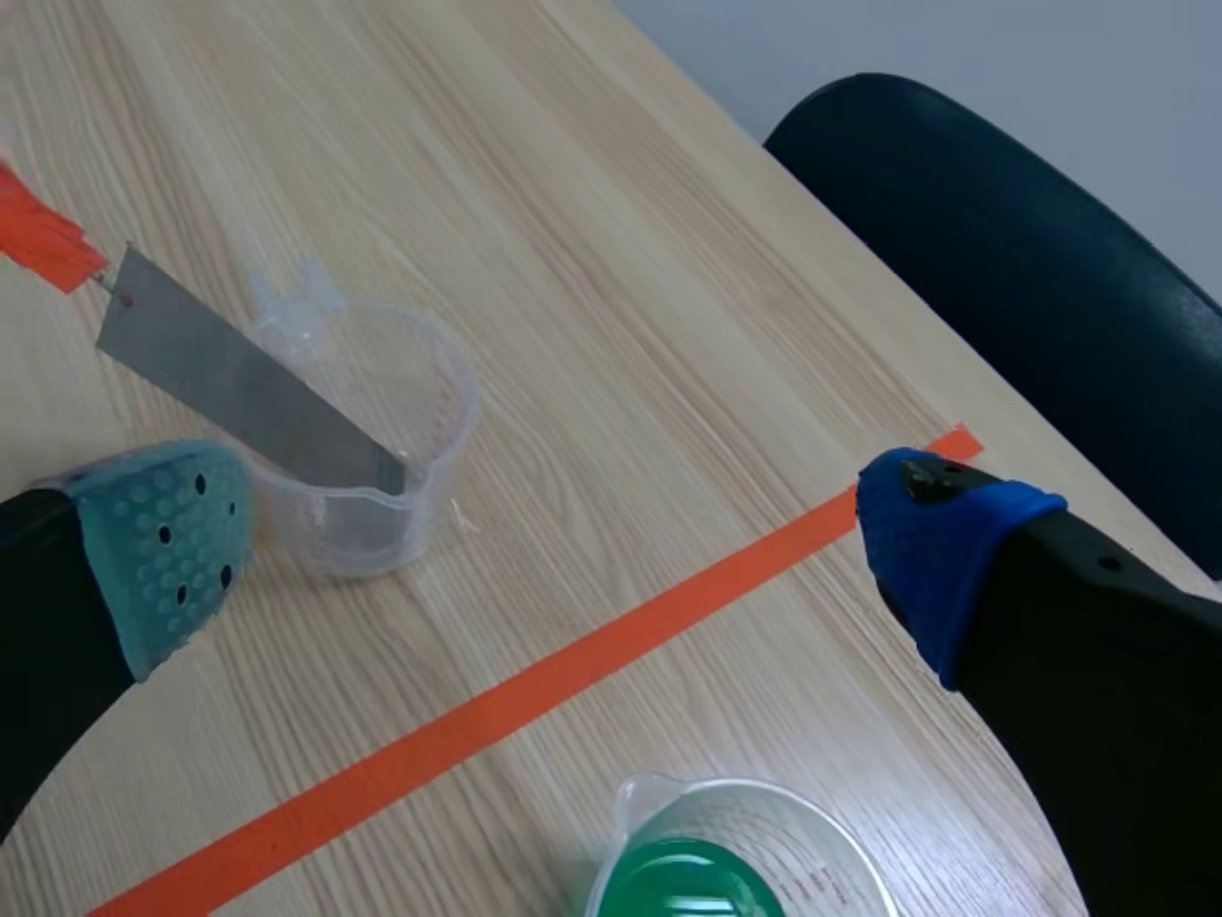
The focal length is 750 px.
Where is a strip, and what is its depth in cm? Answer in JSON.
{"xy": [222, 870], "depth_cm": 25.1}
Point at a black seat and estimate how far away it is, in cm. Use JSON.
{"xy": [1045, 281], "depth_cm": 50.5}
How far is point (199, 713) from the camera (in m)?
0.276
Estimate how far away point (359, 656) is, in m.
0.301
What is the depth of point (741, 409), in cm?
42.4
